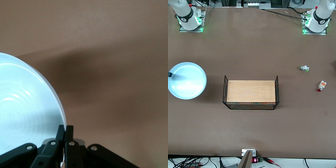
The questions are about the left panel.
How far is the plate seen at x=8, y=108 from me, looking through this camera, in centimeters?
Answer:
About 18.5 cm.
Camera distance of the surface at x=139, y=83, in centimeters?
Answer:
About 48.5 cm.
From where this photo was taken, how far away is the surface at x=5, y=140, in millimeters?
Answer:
About 197 mm.
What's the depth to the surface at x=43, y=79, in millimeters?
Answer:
About 151 mm.
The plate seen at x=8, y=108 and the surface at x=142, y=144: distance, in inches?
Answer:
About 22.2 in.
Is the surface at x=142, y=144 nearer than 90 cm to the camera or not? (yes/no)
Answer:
Yes.
